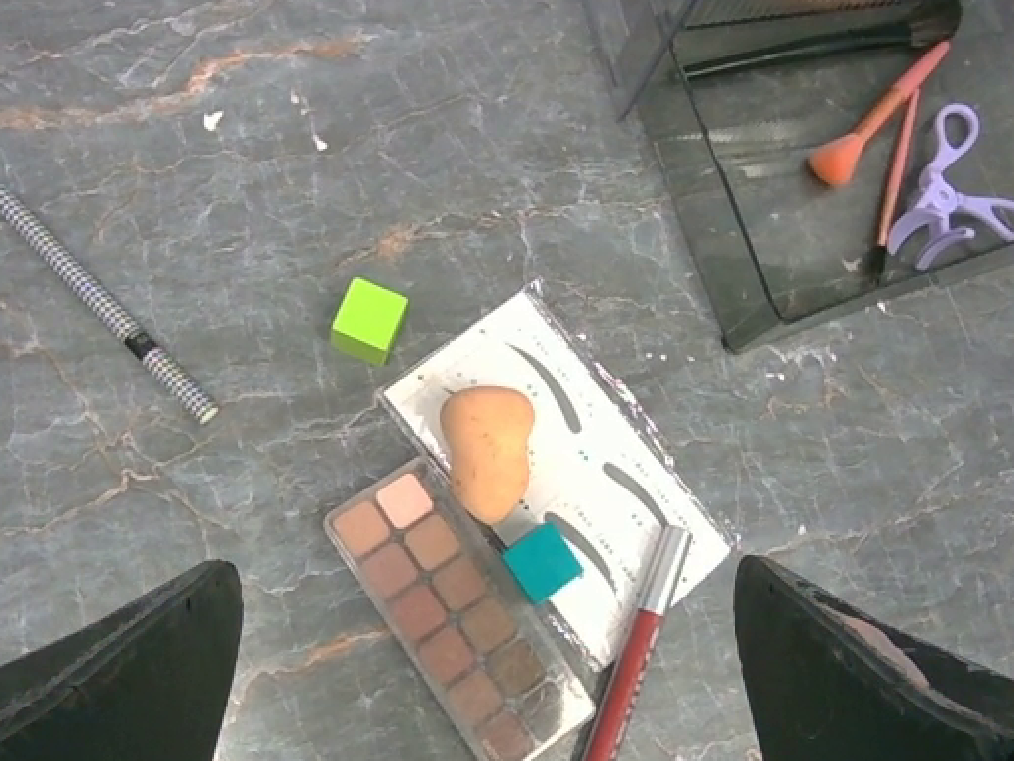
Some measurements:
Prompt: If the lilac plastic scissors were in the middle of the frame, which direction, right or left, would the camera turn to put the wider palette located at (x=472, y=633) there instead?
Response: left

Prompt: To make the lilac plastic scissors's bounding box enclose the wider palette as well, do you extend it on the left or right side?
Response: left

Prompt: Scanning the photo bottom row first and moving up, which gets encountered earlier, the lilac plastic scissors or the wider palette?
Response: the wider palette

